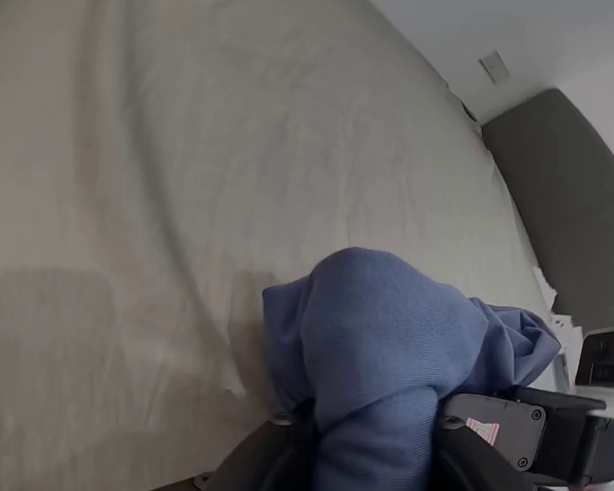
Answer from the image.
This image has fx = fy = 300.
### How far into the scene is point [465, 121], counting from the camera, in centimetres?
81.0

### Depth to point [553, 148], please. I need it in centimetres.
93.5

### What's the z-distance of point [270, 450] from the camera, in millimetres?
70

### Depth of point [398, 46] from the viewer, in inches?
23.9

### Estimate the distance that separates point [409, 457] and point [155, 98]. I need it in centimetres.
16.5

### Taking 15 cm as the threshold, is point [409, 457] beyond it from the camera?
no

